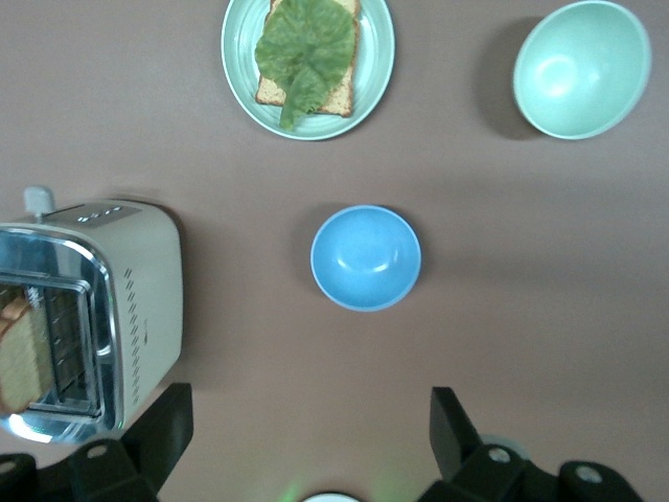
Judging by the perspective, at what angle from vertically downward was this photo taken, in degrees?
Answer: 16°
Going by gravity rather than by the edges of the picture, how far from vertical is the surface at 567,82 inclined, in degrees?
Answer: 84°
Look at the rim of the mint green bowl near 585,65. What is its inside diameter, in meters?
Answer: 0.126 m
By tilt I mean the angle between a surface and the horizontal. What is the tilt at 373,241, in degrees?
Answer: 7°
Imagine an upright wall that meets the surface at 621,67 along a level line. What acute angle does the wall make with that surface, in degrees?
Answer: 32°
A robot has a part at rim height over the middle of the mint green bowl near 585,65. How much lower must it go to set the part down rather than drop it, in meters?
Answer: 0.047 m
